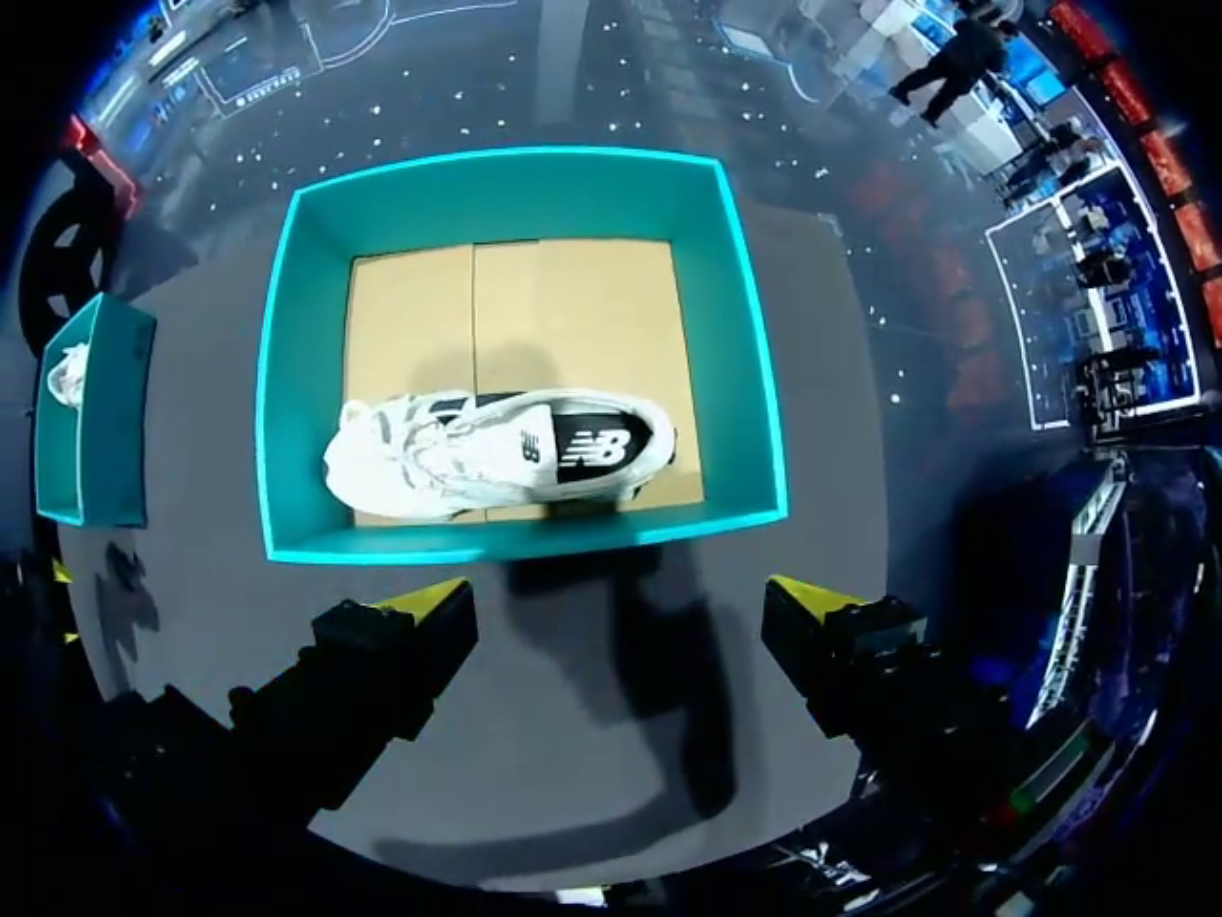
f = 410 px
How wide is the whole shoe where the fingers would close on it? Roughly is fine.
8 centimetres.
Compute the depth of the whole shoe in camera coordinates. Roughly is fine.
27 centimetres.
